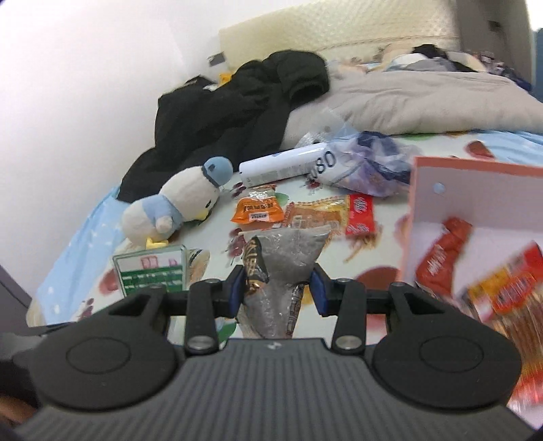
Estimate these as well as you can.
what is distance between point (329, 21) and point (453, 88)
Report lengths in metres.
1.213 metres
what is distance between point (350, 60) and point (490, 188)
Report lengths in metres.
1.629 metres
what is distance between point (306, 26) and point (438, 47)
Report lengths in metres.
0.968 metres
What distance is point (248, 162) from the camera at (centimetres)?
55.7 centimetres
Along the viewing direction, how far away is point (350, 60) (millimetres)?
1500 millimetres
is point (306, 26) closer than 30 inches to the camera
No
